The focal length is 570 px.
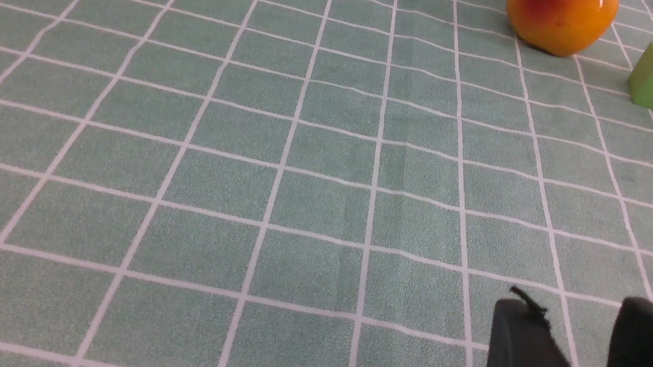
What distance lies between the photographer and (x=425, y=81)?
36.9 centimetres

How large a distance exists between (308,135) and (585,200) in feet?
0.524

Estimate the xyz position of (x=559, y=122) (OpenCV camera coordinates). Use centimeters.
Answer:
(15.1, -4.0, 36.8)

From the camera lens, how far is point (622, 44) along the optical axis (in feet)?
1.539

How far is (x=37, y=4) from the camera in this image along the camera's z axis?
34.3 cm

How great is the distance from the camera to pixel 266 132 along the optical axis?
304 mm

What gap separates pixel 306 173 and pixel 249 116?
0.049 metres

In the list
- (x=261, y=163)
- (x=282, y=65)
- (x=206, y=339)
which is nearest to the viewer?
(x=206, y=339)

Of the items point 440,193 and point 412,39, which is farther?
point 412,39

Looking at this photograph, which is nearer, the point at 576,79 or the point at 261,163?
the point at 261,163

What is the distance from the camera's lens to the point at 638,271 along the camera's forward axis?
0.940 feet

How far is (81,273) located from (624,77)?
1.302 ft

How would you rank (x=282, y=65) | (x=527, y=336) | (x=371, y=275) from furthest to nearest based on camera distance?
(x=282, y=65) → (x=371, y=275) → (x=527, y=336)

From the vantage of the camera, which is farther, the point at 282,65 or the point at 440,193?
the point at 282,65

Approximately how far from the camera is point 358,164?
30.1cm

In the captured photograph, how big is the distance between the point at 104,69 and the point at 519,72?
0.269 metres

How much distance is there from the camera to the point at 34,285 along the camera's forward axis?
21.8cm

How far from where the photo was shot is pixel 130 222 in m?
0.247

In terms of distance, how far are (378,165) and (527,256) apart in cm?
8.8

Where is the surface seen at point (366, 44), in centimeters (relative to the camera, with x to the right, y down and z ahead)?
(2.7, -9.3, 38.7)

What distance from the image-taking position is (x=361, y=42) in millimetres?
387

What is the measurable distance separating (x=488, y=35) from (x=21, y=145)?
321mm

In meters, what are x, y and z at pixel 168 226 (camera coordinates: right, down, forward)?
(-0.067, 0.018, 0.249)
